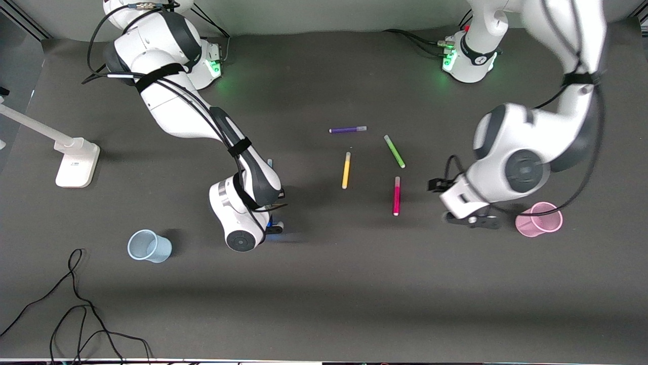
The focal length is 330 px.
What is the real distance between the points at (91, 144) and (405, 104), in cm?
115.1
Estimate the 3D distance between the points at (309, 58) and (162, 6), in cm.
63.7
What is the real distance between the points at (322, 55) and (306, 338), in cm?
100.5
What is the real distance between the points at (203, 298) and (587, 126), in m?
1.022
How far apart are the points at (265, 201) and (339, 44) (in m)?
0.823
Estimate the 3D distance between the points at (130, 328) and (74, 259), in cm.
30.0
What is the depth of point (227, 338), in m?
0.960
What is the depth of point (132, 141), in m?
1.202
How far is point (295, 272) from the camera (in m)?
1.017
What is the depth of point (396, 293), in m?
0.984
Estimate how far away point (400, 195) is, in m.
1.080
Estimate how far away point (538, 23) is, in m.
0.558
